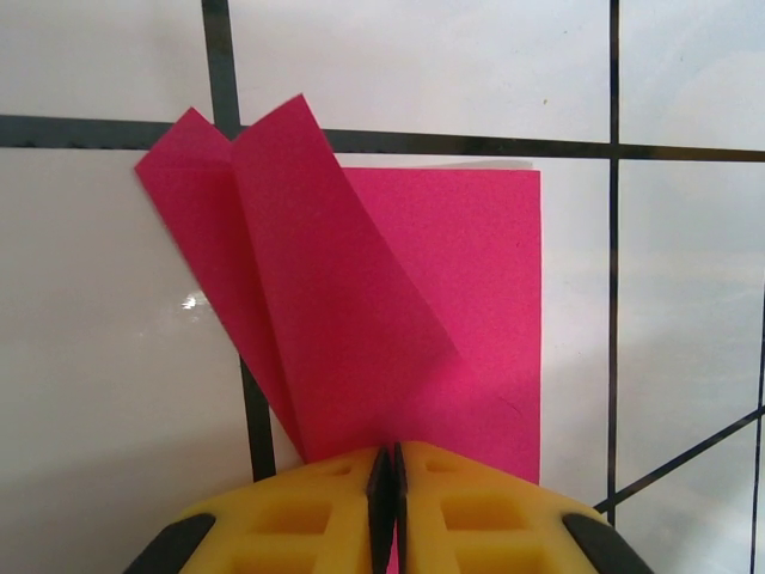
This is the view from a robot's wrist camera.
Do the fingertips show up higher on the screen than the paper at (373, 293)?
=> no
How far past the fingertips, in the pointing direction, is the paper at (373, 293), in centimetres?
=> 0.8 centimetres
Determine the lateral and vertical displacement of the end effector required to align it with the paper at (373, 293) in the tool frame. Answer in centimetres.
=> left by 0.3 centimetres, up by 3.3 centimetres
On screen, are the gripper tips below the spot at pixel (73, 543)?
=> no
